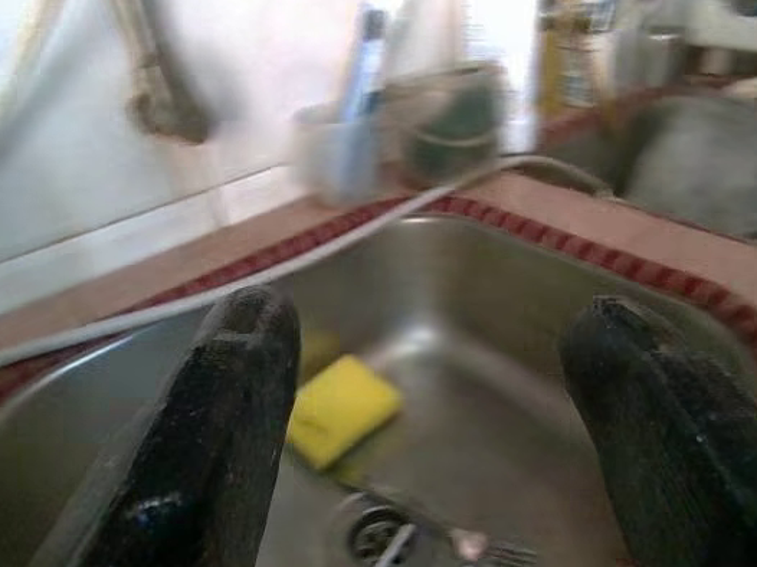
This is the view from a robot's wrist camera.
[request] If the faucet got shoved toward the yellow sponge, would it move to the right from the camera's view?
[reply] yes
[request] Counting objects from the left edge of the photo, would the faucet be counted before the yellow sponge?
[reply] yes
